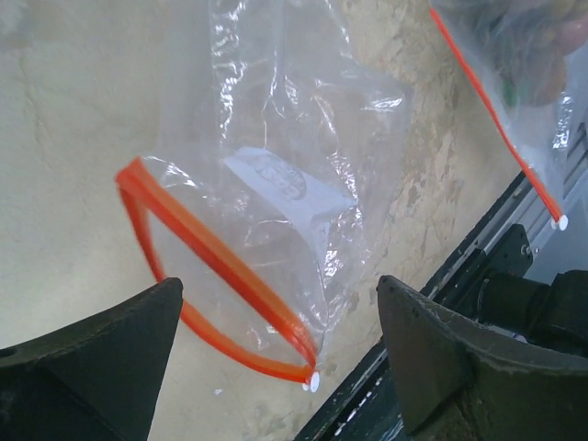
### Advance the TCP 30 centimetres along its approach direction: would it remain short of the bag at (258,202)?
nope

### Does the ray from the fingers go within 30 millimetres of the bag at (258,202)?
nope

